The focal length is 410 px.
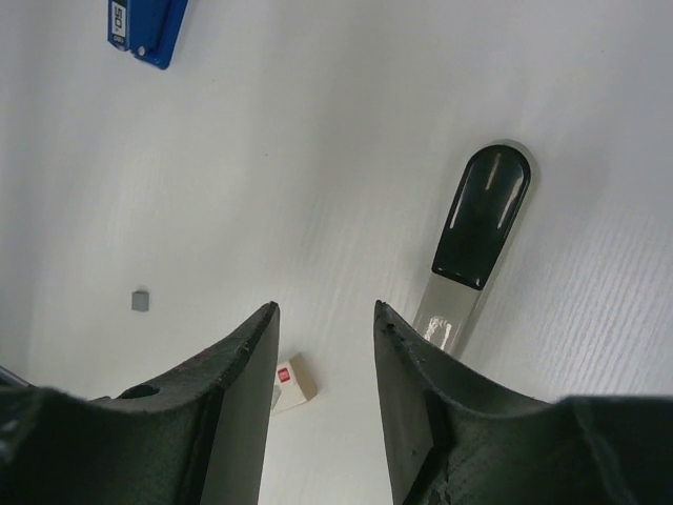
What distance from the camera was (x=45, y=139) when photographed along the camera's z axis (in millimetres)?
368

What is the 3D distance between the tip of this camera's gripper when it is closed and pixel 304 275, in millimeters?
133

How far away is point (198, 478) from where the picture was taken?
0.061 metres

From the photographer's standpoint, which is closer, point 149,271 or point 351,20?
point 351,20

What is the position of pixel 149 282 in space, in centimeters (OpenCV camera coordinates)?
(-15.2, 2.2, 33.4)

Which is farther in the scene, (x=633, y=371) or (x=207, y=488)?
(x=633, y=371)

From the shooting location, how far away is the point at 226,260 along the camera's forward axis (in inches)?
11.96

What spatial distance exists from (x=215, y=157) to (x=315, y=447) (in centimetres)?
22.0

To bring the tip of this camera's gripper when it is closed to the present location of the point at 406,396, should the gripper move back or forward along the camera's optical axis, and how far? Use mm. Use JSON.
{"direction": "back", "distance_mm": 63}

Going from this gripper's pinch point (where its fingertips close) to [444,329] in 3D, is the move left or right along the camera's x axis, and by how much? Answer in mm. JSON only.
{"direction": "right", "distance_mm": 57}

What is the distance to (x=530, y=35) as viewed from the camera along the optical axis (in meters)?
0.219

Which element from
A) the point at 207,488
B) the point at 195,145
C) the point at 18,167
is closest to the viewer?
the point at 207,488

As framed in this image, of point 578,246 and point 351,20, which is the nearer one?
point 578,246

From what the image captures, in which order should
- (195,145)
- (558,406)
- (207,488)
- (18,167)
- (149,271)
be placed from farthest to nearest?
(18,167)
(149,271)
(195,145)
(207,488)
(558,406)

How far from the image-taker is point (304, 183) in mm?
276

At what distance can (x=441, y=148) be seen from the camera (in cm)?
24.1

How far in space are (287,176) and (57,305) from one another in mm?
267

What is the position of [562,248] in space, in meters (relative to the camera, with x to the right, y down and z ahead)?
(0.122, -0.004, 0.221)

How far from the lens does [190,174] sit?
1.018 ft

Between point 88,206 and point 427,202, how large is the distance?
11.40 inches

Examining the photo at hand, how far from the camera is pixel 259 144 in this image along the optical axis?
0.286m

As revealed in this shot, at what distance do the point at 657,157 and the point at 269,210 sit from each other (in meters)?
0.223

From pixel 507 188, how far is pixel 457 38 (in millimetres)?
114

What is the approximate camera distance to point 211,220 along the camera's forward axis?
0.306 m

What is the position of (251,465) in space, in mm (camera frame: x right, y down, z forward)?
(-20, 49, 96)

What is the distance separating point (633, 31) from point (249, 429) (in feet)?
0.821

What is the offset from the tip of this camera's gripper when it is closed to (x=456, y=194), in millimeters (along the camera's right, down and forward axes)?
(57, -48, 34)
